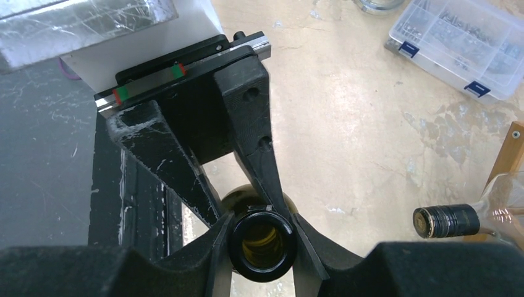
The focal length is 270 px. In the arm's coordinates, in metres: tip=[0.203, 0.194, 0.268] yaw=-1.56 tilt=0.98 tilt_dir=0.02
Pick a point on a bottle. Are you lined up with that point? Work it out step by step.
Bottle: at (492, 216)
Going straight down, the gripper lands at: (262, 217)
Gap right in the image ~ 0.205 m
Gap up in the image ~ -0.001 m
Image right, in the arm's axes = (cos(yaw), sin(yaw)) = (cos(-1.56), sin(-1.56)) = (0.011, -1.000)
Image up, in the arm's axes = (-sin(yaw), cos(yaw)) = (1.000, 0.011)
Move = gap right * image right + gap up * image up = 0.205 * (0.011, -1.000) + (-0.001) * (1.000, 0.011) = (0.001, -0.205) m
Goal = tip + move = (0.203, 0.194) + (0.001, -0.205) = (0.204, -0.011) m
Length of the move = sqrt(0.001**2 + (-0.205)**2) = 0.205 m
Lined up (within 0.02 m)? 0.205 >= 0.02, so no
